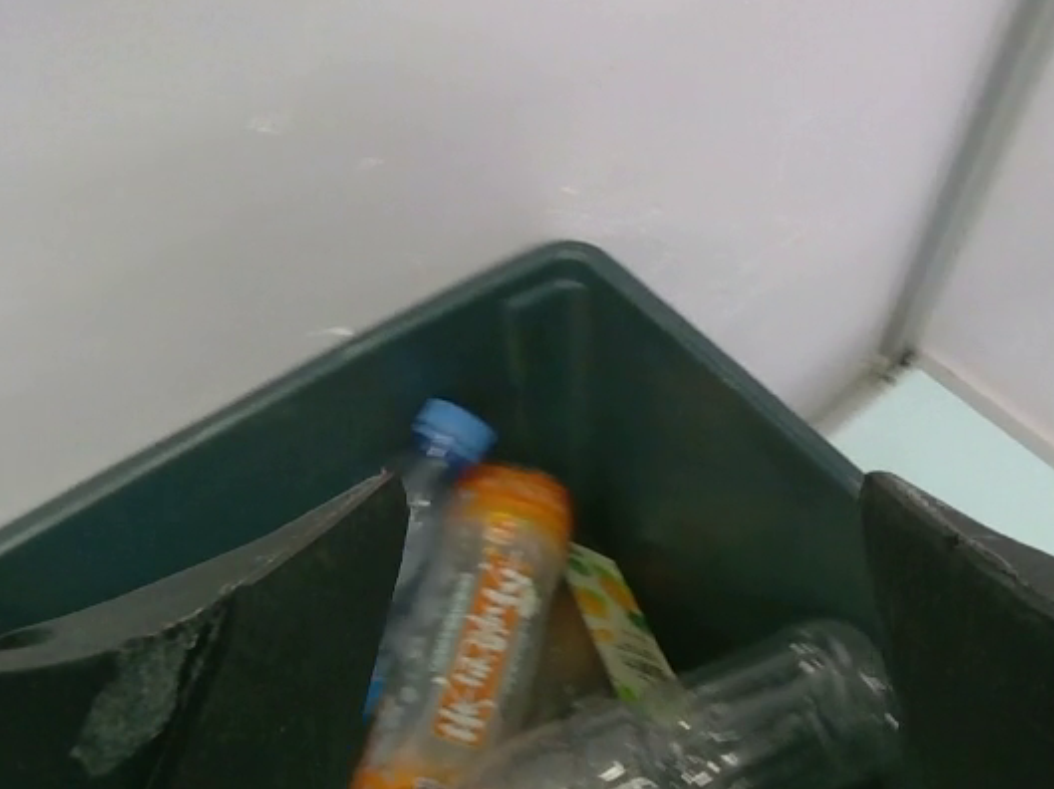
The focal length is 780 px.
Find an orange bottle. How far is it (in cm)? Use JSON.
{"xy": [455, 698], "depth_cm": 31.9}
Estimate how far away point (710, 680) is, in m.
0.307
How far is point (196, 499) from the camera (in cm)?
29.6
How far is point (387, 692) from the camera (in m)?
0.327
